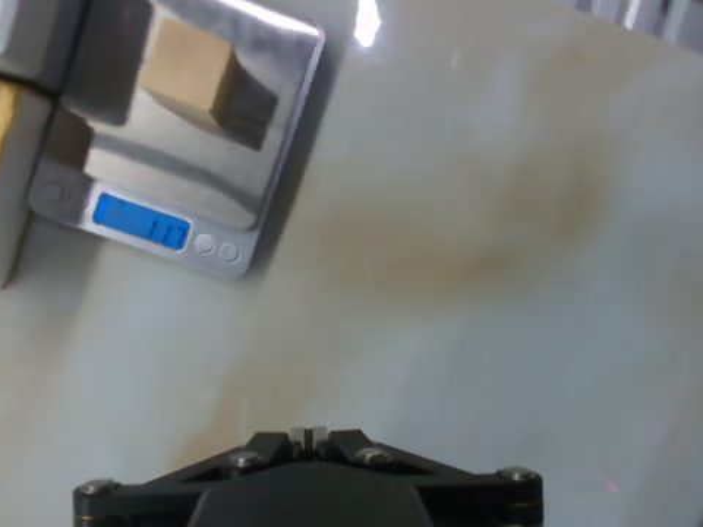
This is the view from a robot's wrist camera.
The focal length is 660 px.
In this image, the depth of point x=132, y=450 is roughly 31.1 cm.
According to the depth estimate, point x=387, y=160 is 31.9 cm from the camera.
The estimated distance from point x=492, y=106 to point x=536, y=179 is 4.1 cm.
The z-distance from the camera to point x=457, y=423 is 32.3 cm.
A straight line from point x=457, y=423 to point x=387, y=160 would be 13.2 cm long.
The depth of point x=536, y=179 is 32.5 cm.
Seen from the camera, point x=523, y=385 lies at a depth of 32.5 cm.
